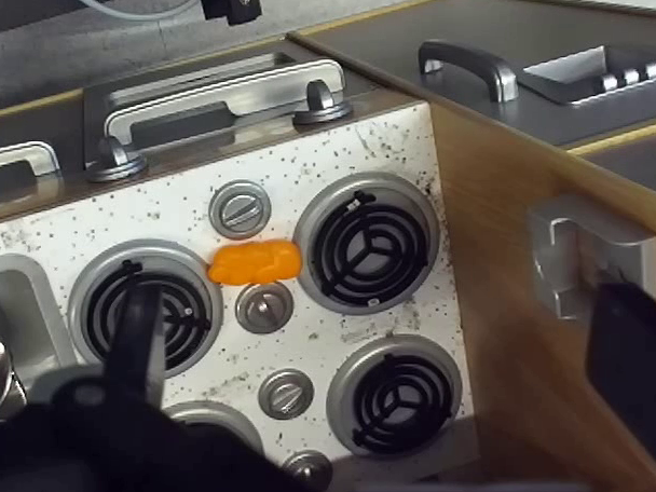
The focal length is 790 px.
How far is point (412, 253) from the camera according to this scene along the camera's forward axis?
0.683 metres

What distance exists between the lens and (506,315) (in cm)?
62.7

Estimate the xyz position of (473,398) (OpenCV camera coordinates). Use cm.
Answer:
(13.1, 13.9, 74.7)

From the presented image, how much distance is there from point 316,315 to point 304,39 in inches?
18.34

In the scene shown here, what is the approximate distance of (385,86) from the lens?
0.745 m

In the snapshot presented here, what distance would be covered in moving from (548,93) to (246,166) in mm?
242

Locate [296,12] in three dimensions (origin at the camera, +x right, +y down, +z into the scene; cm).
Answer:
(-5.0, -36.1, 121.4)

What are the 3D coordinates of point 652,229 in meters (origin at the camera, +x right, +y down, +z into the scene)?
(0.158, -0.009, 0.408)

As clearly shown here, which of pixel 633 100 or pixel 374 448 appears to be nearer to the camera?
pixel 633 100

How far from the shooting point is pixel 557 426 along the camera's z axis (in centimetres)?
59.0

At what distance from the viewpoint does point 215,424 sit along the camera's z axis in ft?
2.373

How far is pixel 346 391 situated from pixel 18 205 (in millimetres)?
333

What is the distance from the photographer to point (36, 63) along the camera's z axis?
3.812 ft

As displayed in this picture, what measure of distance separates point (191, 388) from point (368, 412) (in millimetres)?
160

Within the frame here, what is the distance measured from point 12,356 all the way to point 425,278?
0.368m

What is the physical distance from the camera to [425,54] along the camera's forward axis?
2.335 feet

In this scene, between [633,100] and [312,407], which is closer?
[633,100]

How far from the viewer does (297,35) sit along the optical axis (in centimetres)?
106.6

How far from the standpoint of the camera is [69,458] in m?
0.108
